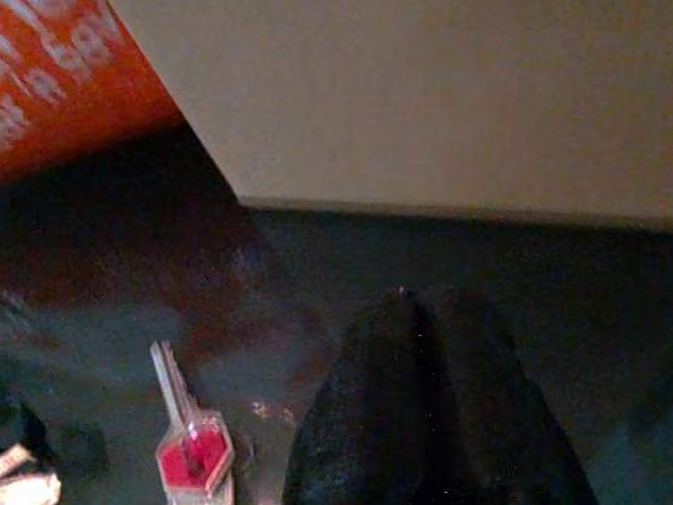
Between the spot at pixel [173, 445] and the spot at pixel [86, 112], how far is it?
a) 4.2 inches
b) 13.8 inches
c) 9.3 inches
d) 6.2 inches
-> a
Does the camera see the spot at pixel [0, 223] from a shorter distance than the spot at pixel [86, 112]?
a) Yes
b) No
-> b
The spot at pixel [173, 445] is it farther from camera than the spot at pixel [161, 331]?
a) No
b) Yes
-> a
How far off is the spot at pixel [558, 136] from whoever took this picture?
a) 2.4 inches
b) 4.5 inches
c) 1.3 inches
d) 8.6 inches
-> b
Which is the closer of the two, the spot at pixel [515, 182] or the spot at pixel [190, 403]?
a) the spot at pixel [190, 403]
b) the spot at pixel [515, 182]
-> b
